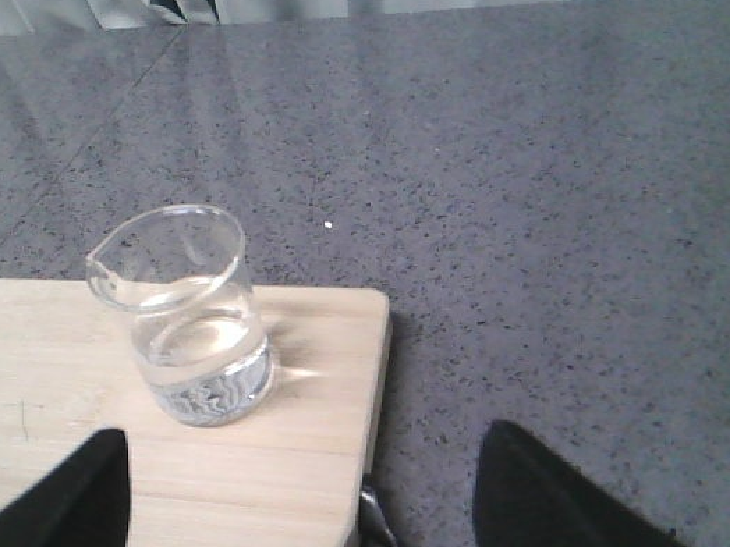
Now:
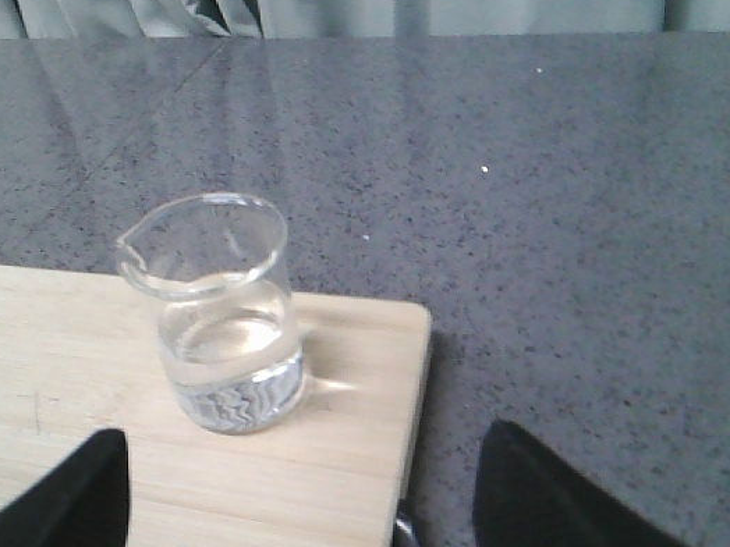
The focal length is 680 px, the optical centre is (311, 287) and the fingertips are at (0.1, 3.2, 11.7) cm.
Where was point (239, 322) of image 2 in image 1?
[208, 322]
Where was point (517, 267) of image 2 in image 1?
[470, 245]
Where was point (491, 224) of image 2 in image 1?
[444, 205]
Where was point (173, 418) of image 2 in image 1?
[152, 416]
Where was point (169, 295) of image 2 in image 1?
[137, 308]
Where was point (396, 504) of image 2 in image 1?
[361, 479]
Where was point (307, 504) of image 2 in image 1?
[279, 485]
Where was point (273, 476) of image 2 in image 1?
[247, 462]
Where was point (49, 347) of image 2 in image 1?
[30, 356]
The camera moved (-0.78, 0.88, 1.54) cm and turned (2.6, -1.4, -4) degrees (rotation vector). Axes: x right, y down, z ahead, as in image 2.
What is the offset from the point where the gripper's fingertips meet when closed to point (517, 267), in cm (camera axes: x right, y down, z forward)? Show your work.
Match in image 1: (470, 245)
Lens distortion: small
Without the rotation = (470, 245) rotated by (-2.6, 1.4, 4) degrees = (489, 288)
Parallax in x = 489 - 517 = -28 px
Pixels from centre = 489 - 311 = 178 px
Depth = (focal length * move right - pixels from centre * move ahead) / parallax = (680 * (-0.78) - 178 * 1.54) / (-28) = (-530.4 - 274.12) / (-28) = -804.52 / (-28) = 28.7 cm
Right of the camera = (x - centre x) * depth / focal length = (517 - 311) * 28.7 / 680 = 8.7 cm
Down from the camera = (y - centre y) * depth / focal length = (267 - 287) * 28.7 / 680 = -0.8 cm
Offset = (right, down, depth) - fingertips = (8.7, -0.8, 28.7) - (0.1, 3.2, 11.7) = (8.6, -4.0, 17.0) cm
Between the fingers? no
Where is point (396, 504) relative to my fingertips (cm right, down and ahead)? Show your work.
Match in image 1: (361, 479)
Lens distortion: small
Without the rotation = (361, 479) rotated by (-2.6, 1.4, 4) degrees = (364, 517)
Parallax in x = 364 - 396 = -32 px
Pixels from centre = 364 - 311 = 53 px
Depth = (focal length * move right - pixels from centre * move ahead) / parallax = (680 * (-0.78) - 53 * 1.54) / (-32) = (-530.4 - 81.62) / (-32) = -612.02 / (-32) = 19.1 cm
Right of the camera = (x - centre x) * depth / focal length = (396 - 311) * 19.1 / 680 = 2.4 cm
Down from the camera = (y - centre y) * depth / focal length = (504 - 287) * 19.1 / 680 = 6.1 cm
Offset = (right, down, depth) - fingertips = (2.4, 6.1, 19.1) - (0.1, 3.2, 11.7) = (2.3, 2.9, 7.4) cm
Between the fingers? no
